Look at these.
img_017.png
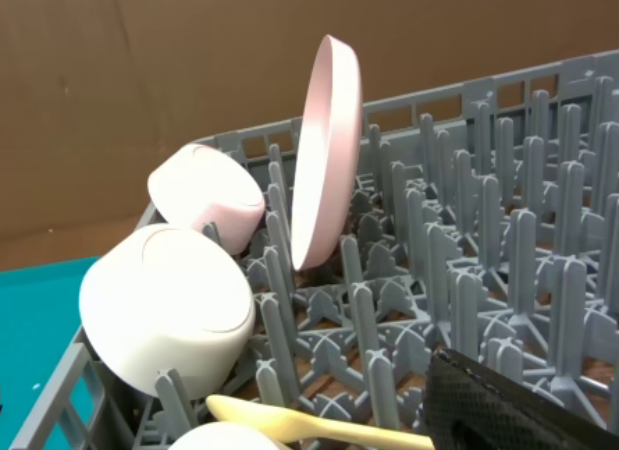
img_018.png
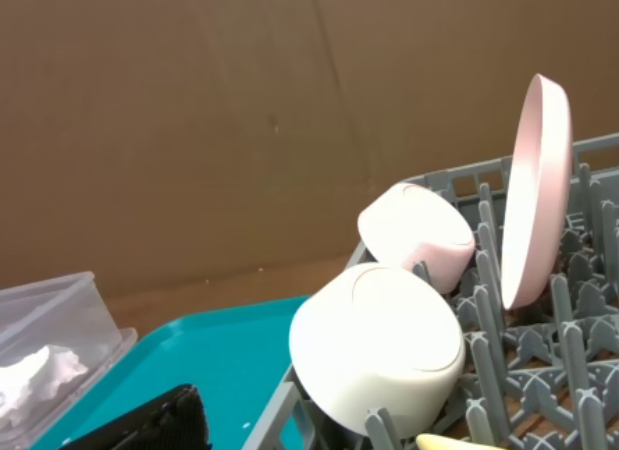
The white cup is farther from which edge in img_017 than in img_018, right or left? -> Right.
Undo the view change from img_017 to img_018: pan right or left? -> Right.
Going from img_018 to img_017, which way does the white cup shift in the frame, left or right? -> Left.
